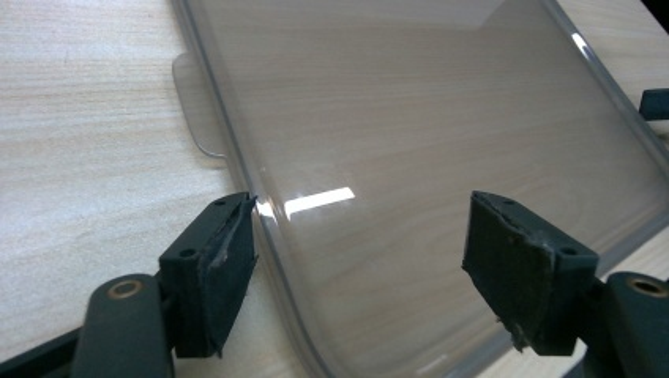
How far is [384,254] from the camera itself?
0.14m

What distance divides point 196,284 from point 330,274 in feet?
0.23

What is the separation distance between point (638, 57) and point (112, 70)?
1.631ft

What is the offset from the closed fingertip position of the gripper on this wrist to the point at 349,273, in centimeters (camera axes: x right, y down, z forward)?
(-0.5, 2.5, 1.5)

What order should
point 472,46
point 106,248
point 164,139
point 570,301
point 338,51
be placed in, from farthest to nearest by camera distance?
point 472,46 → point 338,51 → point 164,139 → point 106,248 → point 570,301

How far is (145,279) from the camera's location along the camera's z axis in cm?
6.2

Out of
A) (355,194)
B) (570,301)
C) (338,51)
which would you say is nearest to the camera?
(570,301)

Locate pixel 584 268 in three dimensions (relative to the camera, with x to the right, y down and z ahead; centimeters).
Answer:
(4.7, 1.5, 6.3)

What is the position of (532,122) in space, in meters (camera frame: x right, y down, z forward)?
(0.135, -0.045, 0.229)

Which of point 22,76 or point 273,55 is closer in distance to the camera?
point 22,76

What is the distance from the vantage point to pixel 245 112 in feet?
0.45

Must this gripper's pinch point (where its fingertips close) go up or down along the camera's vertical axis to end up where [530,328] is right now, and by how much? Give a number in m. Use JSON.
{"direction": "down", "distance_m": 0.022}

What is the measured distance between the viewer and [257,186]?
0.11 metres

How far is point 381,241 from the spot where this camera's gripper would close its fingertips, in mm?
31

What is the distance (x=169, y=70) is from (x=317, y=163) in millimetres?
68

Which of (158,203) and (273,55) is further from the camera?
(273,55)

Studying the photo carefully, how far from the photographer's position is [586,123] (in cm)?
26.3

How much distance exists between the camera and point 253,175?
0.12 metres

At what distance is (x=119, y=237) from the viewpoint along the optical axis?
101mm

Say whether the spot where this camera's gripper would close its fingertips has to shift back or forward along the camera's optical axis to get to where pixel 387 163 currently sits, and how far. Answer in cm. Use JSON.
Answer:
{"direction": "forward", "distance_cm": 4.6}

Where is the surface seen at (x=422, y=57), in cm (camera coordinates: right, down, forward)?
(5.4, -8.0, 20.6)

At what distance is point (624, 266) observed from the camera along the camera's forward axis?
20.0 cm

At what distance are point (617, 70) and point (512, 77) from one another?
0.18 m

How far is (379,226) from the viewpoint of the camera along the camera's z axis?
0.464 feet

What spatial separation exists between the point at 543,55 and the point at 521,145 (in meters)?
0.13

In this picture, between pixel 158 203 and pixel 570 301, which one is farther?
pixel 158 203
